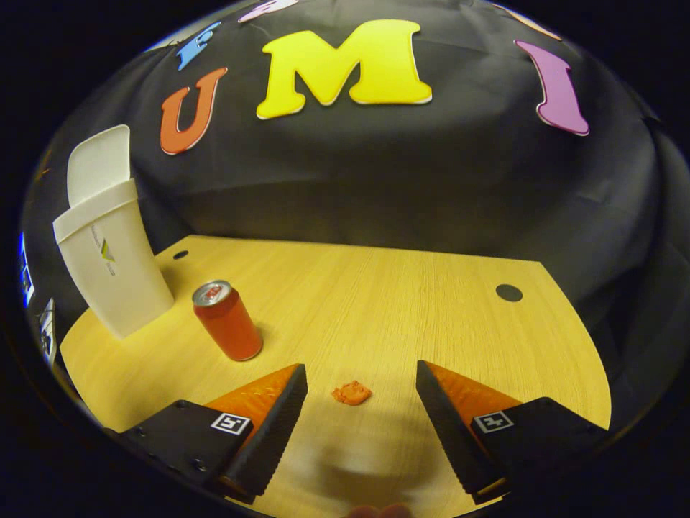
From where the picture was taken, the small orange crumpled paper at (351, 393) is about 21.8 centimeters away.
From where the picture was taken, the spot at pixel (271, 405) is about 9.0 centimeters away.
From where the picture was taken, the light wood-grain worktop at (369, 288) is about 41.4 centimeters away.
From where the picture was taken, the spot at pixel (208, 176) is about 50.3 centimeters away.
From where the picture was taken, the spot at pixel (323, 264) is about 49.6 centimeters away.
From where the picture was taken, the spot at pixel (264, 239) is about 61.6 centimeters away.
